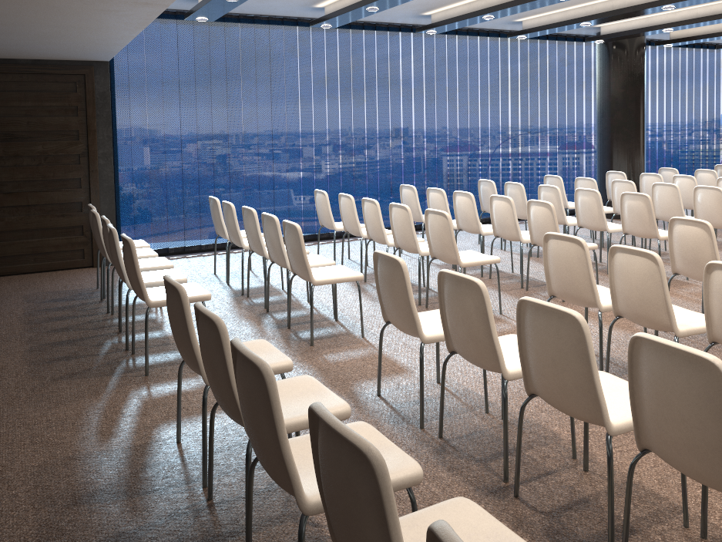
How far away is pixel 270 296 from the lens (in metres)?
6.59

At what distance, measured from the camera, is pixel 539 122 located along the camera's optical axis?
11099 mm

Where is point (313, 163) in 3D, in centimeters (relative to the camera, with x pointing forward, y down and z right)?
(947, -152, -68)

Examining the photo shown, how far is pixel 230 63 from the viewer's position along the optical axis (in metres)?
8.66

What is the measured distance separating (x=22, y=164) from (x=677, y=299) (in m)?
7.04

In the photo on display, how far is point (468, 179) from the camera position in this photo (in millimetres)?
10680

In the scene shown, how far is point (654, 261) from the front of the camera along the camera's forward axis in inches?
142

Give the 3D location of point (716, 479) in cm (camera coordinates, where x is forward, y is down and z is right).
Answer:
(212, 61, 106)

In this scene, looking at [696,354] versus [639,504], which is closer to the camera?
[696,354]

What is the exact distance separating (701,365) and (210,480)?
2022 millimetres

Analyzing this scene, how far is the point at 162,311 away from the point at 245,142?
347 cm

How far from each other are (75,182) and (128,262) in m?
4.01

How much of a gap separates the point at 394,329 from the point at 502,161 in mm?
6211

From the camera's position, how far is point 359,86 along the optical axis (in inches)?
376

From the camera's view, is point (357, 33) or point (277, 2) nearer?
point (277, 2)

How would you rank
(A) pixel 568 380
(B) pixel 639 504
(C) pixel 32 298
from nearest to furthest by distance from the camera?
1. (A) pixel 568 380
2. (B) pixel 639 504
3. (C) pixel 32 298

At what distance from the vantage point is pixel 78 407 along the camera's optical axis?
4.09 meters

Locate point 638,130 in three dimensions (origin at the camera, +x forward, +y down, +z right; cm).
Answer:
(1095, -231, 461)

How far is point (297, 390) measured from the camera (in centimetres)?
300

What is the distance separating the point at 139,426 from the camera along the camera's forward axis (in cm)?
381

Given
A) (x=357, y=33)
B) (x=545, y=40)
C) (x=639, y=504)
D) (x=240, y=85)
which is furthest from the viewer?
(x=545, y=40)

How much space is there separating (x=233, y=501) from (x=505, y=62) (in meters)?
9.20

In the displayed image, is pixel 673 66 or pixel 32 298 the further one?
pixel 673 66
